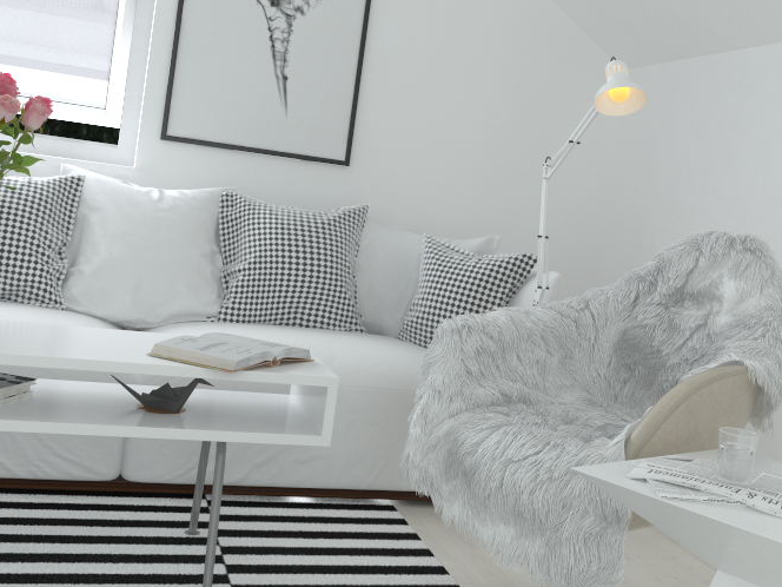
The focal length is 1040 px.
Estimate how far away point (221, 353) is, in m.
2.437
